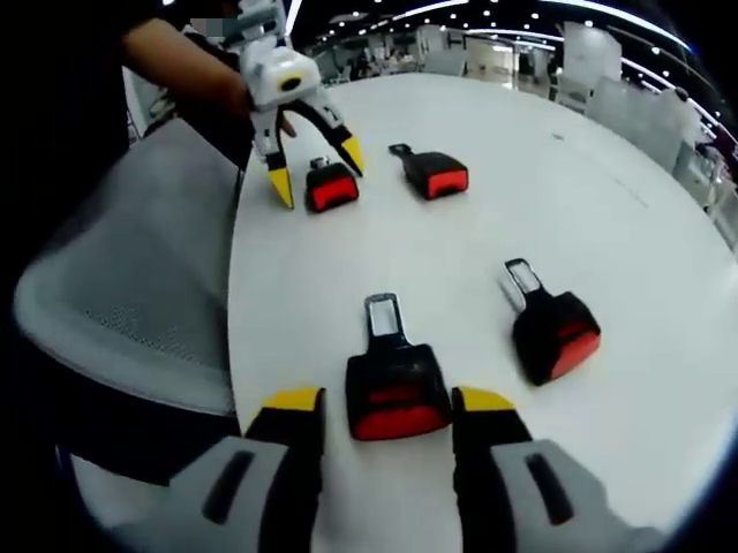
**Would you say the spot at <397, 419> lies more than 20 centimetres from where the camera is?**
no

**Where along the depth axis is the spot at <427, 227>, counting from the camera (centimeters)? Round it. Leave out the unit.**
21

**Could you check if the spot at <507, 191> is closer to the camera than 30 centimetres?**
yes

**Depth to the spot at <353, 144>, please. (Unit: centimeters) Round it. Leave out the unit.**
25

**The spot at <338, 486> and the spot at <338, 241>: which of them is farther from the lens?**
spot at <338, 241>

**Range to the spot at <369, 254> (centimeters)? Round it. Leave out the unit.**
20

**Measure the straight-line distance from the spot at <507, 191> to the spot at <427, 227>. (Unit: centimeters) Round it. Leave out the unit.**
11

